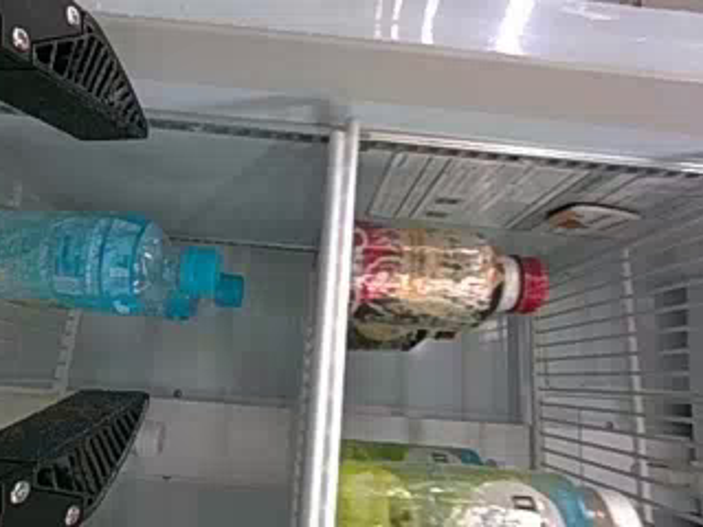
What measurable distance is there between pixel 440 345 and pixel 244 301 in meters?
0.25

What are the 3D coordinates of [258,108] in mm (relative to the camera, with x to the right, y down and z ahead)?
(-58, -96, 290)

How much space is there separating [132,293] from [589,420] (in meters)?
0.47

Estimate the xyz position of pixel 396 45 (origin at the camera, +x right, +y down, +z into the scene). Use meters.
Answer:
(0.021, -0.106, 0.233)

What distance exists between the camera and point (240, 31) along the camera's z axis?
0.23 metres

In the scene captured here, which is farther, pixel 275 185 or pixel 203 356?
pixel 203 356

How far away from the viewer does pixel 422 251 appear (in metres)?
0.28

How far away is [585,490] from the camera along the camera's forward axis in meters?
0.28

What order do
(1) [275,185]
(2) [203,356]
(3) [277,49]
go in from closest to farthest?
(3) [277,49], (1) [275,185], (2) [203,356]

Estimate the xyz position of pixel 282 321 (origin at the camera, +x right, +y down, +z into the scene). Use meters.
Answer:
(-0.087, 0.072, 0.592)

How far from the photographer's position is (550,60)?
0.24 metres

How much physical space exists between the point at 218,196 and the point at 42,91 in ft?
0.99

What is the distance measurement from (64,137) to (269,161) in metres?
0.15

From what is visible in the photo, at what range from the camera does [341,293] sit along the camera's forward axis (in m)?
0.24

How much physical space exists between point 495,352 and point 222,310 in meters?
0.35

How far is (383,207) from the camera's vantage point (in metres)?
0.44

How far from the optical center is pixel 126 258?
0.914 feet

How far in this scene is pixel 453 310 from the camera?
286mm

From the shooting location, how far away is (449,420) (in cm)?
57.4

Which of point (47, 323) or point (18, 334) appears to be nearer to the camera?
point (18, 334)

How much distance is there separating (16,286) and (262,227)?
10.36 inches

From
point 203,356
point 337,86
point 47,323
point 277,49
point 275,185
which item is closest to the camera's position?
point 277,49
